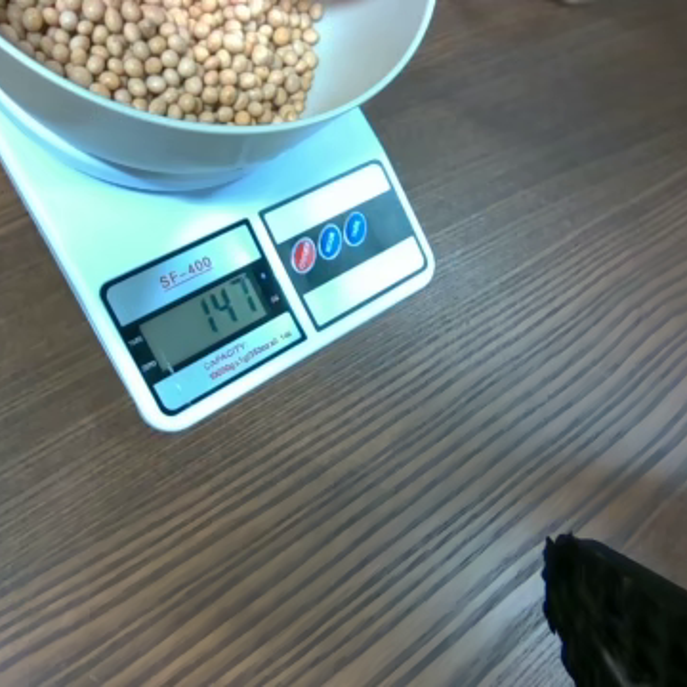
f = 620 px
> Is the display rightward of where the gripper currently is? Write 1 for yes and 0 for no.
0
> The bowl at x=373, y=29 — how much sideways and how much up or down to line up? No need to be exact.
0.04 m right, 0.08 m up.
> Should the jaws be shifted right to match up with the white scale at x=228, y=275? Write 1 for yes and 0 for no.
0
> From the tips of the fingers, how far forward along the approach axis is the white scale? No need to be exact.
0.16 m.
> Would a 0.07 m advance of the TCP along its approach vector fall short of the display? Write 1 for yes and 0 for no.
1
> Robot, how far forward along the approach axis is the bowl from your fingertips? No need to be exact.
0.18 m.
